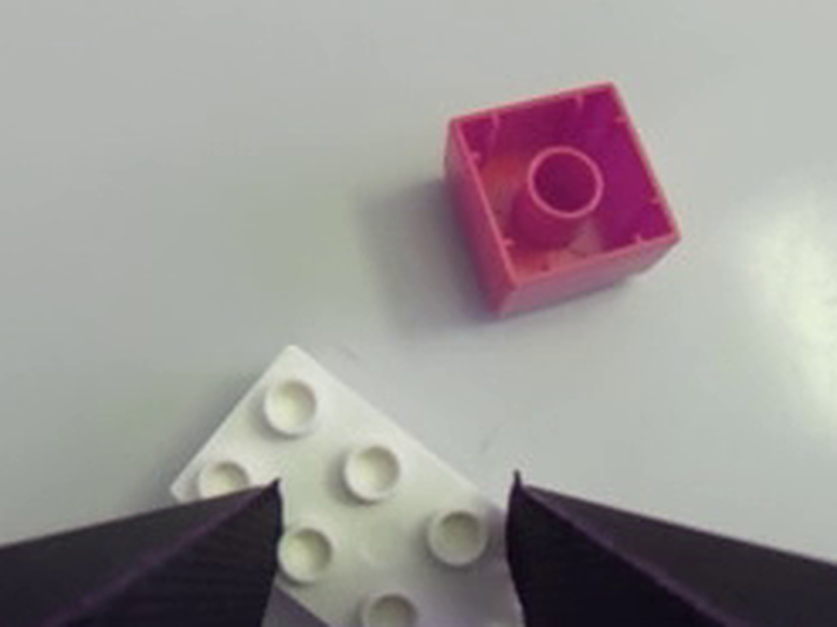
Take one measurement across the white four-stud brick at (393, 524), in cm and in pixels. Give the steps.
Physical size ≈ 3.2 cm
Edge pixels: (321, 619), (443, 460)
Size in the image = √((443 − 321)² + (619 − 460)²) = 200 px
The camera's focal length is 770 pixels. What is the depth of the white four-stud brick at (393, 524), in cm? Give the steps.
Depth = focal length × physical size / size in the image = 770 × 3.2 / 200 = 12.3 cm
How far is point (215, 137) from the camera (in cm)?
14.7
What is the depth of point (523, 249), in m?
0.132
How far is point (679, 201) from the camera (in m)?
0.144
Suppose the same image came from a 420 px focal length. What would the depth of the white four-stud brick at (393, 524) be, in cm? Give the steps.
Depth = focal length × physical size / size in the image = 420 × 3.2 / 200 = 6.7 cm
